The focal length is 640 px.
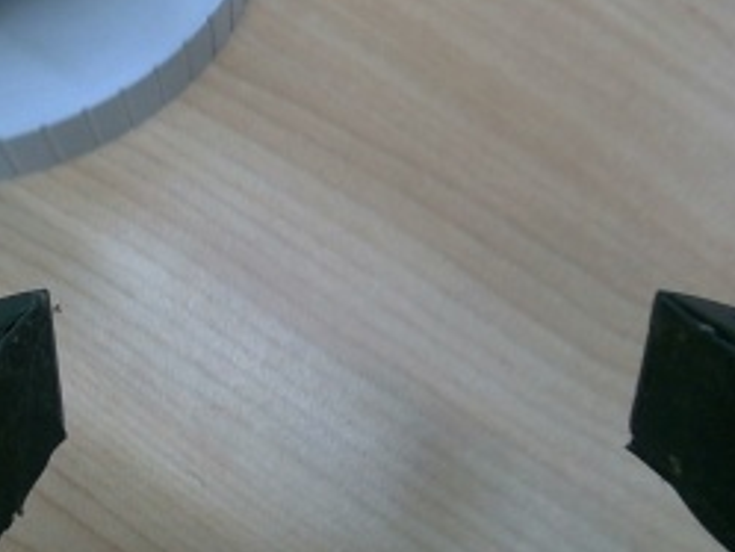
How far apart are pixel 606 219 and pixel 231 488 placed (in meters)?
0.114

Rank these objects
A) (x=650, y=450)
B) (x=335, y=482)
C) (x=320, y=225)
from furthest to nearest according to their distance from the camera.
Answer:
(x=320, y=225), (x=335, y=482), (x=650, y=450)

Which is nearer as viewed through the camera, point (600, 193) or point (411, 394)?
point (411, 394)

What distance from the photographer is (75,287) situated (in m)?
0.140

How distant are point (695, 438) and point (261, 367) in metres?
0.086

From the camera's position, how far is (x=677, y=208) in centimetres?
17.8

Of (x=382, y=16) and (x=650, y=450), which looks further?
(x=382, y=16)

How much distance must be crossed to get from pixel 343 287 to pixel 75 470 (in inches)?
2.80

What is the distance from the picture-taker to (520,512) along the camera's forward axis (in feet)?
0.467

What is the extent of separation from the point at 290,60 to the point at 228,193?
0.144ft

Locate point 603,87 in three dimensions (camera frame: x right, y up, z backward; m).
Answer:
(0.065, 0.053, -0.188)

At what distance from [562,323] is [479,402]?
29 millimetres

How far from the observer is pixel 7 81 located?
0.462 ft

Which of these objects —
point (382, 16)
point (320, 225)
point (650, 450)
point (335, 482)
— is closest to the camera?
point (650, 450)

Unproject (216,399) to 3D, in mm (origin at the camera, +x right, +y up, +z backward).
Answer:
(-33, -27, -138)

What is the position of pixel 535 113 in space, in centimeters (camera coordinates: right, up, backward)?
(4.5, 4.4, -18.0)

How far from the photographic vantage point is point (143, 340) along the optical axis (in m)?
0.139

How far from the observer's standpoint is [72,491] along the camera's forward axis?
0.126 meters

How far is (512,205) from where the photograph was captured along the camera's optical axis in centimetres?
16.9

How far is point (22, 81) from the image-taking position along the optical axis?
0.464 feet

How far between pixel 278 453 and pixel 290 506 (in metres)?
0.011

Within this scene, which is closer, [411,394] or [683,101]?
[411,394]

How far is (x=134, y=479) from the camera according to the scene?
129 millimetres
